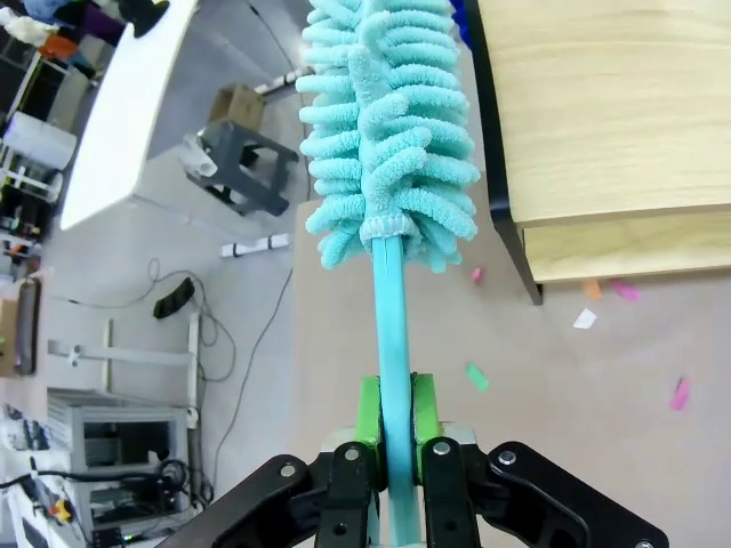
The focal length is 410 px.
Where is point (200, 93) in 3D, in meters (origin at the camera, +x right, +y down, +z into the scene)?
(-1.180, -1.312, 2.536)

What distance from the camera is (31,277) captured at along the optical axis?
4.296 feet

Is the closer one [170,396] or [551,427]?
[551,427]

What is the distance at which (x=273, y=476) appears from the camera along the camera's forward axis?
0.332ft

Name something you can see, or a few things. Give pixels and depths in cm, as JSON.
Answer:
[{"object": "teal duster", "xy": [388, 127], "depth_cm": 12.4}]

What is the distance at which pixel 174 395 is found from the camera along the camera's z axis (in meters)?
2.001

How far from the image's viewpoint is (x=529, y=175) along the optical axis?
0.220m

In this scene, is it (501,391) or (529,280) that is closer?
(529,280)

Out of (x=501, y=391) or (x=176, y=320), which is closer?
(x=501, y=391)

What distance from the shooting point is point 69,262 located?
305.5cm

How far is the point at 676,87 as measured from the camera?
0.183 m

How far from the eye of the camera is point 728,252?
291 millimetres

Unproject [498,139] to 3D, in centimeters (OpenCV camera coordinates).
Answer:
(7.7, -8.4, 22.9)

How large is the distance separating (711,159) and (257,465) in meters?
1.917

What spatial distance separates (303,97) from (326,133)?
86.19 inches

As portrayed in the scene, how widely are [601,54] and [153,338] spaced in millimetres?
2477

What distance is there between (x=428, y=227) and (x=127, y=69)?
1807 mm

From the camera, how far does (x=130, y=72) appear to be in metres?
1.321
